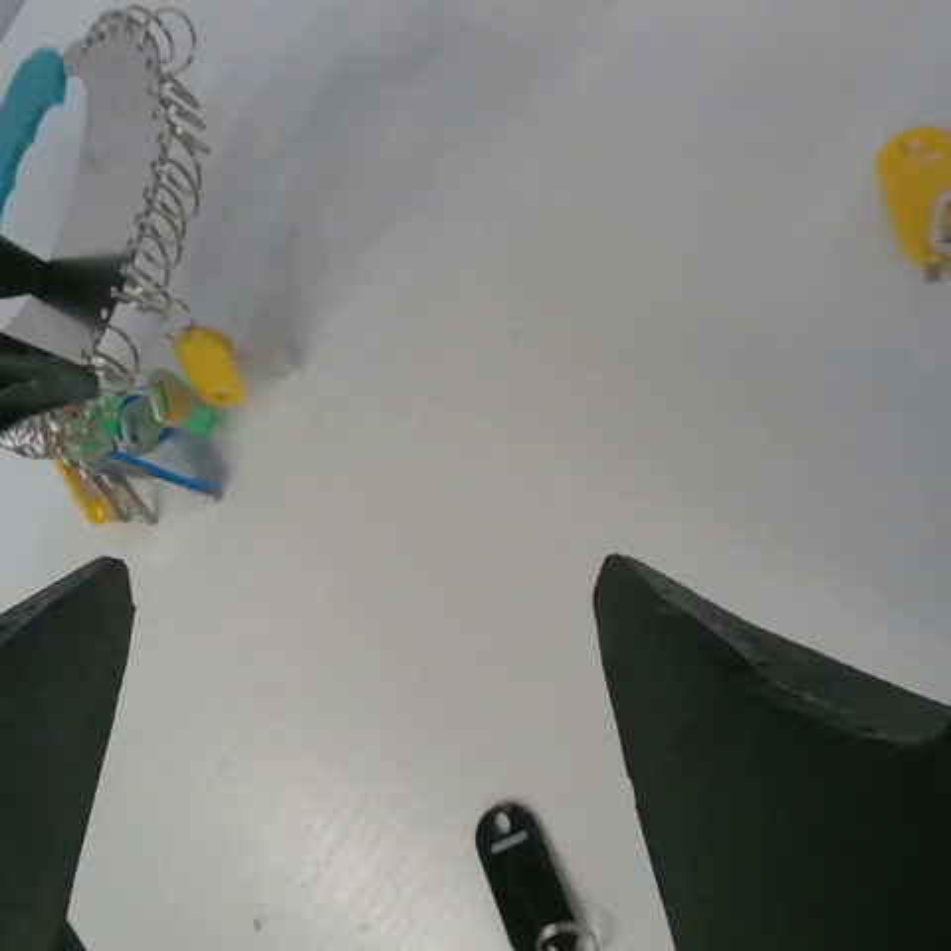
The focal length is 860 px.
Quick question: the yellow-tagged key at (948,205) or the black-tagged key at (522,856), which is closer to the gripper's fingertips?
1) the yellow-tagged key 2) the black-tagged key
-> 2
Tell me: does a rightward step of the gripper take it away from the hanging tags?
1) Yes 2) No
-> 1
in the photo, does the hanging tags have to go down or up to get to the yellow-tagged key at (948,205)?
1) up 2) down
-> 1
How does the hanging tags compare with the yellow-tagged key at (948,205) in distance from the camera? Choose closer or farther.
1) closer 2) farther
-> 2
